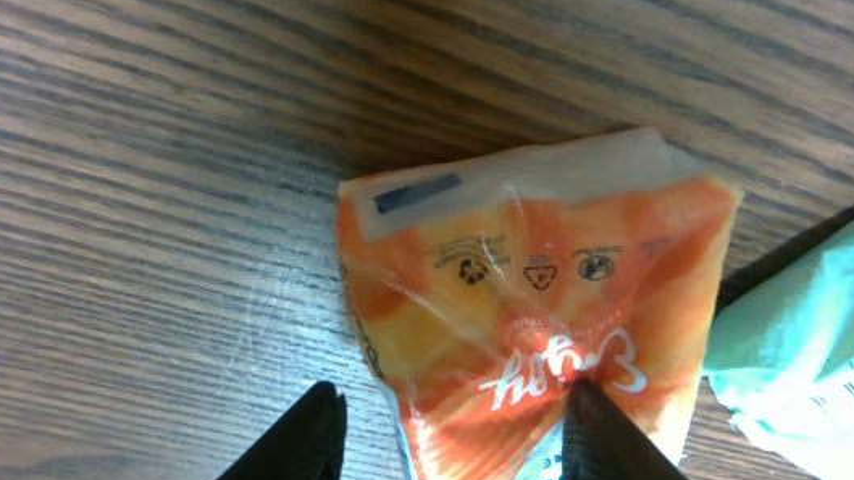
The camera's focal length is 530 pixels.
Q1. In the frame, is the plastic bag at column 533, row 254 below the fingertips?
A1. No.

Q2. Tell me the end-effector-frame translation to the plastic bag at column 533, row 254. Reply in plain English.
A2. Looks like 0.5 inches to the right, 1.4 inches up and 0.2 inches back.

